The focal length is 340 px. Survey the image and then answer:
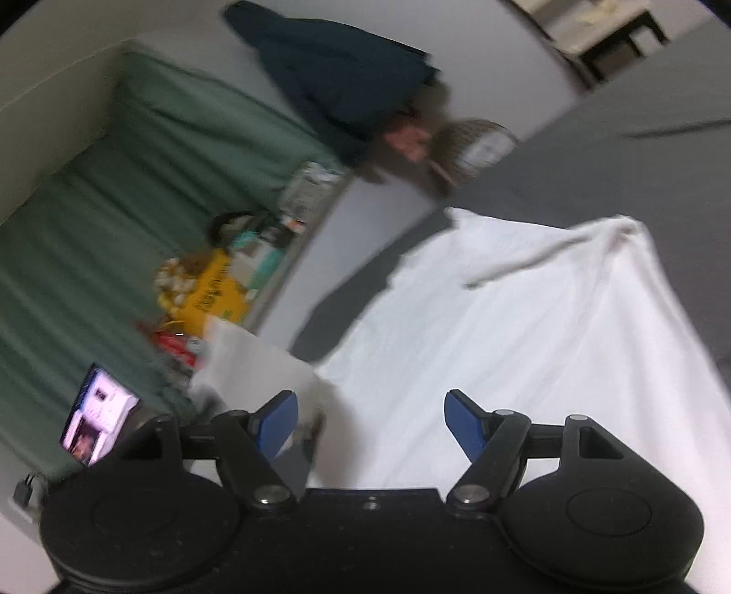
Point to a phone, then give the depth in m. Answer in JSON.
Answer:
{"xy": [98, 416], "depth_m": 0.647}

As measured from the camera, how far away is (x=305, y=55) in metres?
1.027

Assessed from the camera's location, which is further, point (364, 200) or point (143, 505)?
point (364, 200)

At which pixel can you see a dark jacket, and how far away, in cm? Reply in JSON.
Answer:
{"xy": [338, 73], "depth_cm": 105.4}

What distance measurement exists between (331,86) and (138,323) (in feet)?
3.975

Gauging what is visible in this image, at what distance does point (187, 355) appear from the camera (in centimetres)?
108.4

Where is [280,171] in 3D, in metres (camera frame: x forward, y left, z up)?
(1.337, 0.394, 0.640)

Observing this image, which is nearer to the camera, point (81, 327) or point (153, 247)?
point (81, 327)

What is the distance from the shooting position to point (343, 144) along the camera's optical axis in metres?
1.241

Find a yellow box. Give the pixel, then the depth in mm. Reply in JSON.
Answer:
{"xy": [210, 293], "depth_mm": 1114}

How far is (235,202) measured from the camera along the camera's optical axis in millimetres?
1506

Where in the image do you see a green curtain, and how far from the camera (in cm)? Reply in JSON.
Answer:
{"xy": [105, 220], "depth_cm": 117.9}

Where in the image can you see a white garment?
(526, 329)

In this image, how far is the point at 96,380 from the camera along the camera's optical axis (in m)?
0.657

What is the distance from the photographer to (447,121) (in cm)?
144.8

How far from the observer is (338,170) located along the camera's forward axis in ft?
4.236

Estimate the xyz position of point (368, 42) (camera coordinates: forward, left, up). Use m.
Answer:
(1.009, 0.015, 1.083)

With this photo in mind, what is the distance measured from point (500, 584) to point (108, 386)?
0.950 metres

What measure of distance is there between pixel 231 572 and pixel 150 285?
60.52 inches

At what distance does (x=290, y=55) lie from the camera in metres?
1.027

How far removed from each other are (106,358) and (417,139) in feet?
5.017
